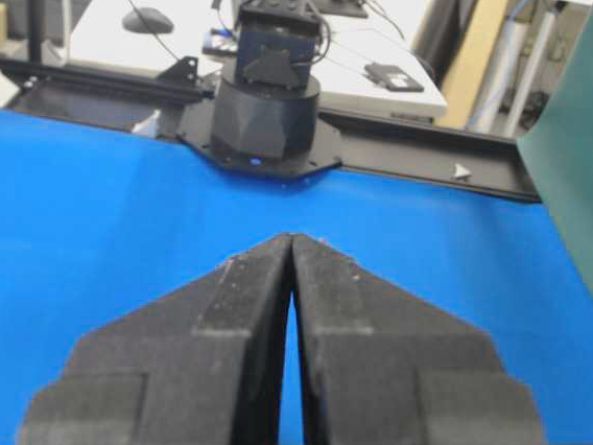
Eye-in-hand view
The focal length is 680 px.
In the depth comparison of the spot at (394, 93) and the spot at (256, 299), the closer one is the spot at (256, 299).
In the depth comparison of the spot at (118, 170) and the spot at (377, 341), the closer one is the spot at (377, 341).
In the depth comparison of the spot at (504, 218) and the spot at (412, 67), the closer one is the spot at (504, 218).
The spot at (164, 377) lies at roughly 8.0 cm from the camera.
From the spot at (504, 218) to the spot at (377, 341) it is 75.8 cm.
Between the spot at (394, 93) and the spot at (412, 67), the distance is 17.3 cm.
